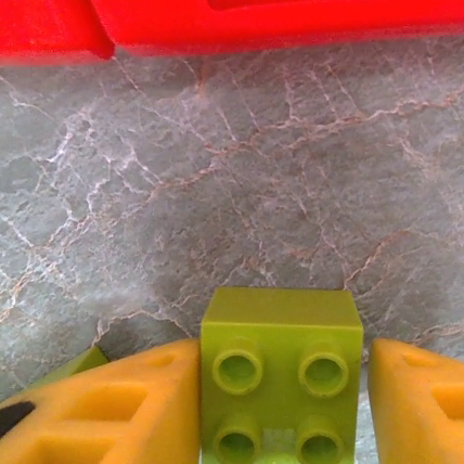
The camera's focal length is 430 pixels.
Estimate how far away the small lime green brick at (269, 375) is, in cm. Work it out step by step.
Actual span ≈ 3.1 cm
Edges: (202, 375), (360, 375)
Apparent span = 360 - 202 = 158 px
Depth = focal length × actual span / apparent span = 430 × 3.1 / 158 = 8.4 cm
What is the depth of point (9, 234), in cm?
9.8
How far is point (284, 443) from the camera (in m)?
0.084
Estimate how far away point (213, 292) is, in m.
0.100
